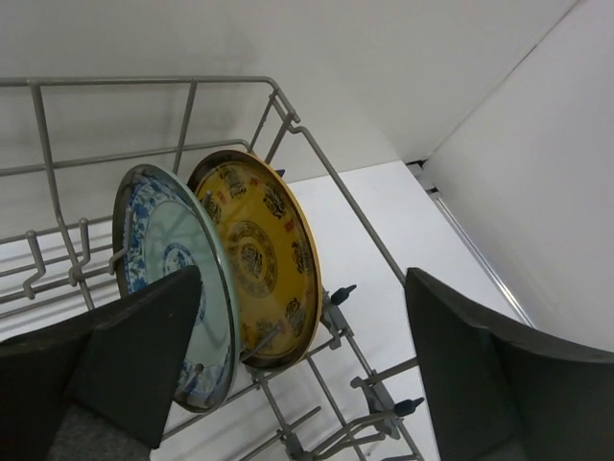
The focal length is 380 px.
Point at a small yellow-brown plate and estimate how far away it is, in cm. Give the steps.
Pixel: (254, 211)
Edge pixels: (230, 149), (298, 360)
Size in the image = sqrt((298 - 230)^2 + (360 - 149)^2) = 222 px
True size ≈ 14.0 cm
Depth = focal length * true size / size in the image = 380 * 14.0 / 222 = 24.0 cm
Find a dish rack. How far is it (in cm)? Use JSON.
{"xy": [385, 417], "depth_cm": 26.1}
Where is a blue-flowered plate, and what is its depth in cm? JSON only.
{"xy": [167, 225], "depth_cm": 22.2}
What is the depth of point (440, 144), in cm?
61.2
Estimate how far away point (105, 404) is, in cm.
8.5
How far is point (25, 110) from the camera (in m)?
0.209
